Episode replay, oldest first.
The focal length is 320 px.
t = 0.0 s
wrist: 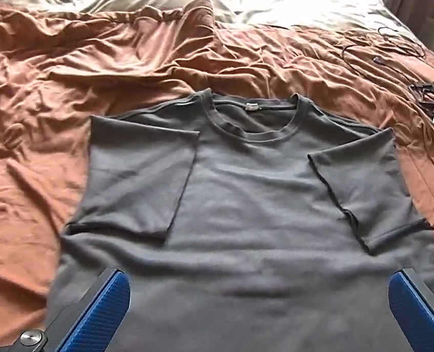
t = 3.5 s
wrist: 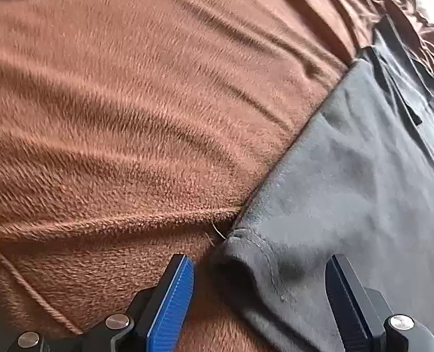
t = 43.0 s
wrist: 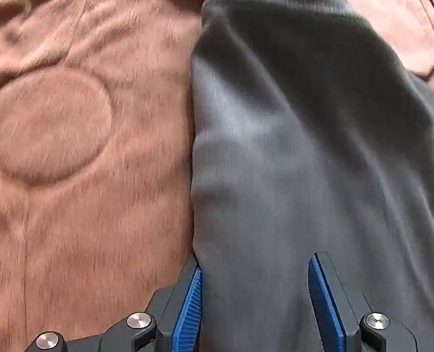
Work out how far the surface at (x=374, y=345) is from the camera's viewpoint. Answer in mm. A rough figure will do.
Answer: ~65 mm
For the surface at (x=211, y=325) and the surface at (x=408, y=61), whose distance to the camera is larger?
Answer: the surface at (x=408, y=61)
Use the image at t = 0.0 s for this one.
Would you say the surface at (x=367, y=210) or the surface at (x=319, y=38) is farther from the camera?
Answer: the surface at (x=319, y=38)
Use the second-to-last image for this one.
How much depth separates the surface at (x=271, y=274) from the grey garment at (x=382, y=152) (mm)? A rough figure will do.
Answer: ~137 mm
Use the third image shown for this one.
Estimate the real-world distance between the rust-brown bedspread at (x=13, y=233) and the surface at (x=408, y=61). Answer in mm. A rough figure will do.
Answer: ~329 mm
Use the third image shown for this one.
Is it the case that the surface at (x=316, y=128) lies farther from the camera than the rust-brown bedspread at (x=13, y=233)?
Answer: yes
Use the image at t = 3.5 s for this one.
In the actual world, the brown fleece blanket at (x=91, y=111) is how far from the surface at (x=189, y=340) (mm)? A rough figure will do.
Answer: ~112 mm
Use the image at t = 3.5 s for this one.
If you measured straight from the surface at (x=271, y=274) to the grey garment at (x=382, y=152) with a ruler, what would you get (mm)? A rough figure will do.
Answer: ~210 mm
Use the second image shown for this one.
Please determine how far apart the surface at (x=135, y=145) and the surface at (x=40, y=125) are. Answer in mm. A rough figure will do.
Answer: ~47 mm
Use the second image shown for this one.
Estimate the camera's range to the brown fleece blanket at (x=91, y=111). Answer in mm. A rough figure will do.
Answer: ~137 mm
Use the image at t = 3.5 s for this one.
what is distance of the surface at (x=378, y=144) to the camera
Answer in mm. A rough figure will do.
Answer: ~283 mm
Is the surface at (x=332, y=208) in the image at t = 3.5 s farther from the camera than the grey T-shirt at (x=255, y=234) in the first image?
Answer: no
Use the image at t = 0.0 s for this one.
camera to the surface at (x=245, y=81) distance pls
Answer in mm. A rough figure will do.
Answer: ~584 mm
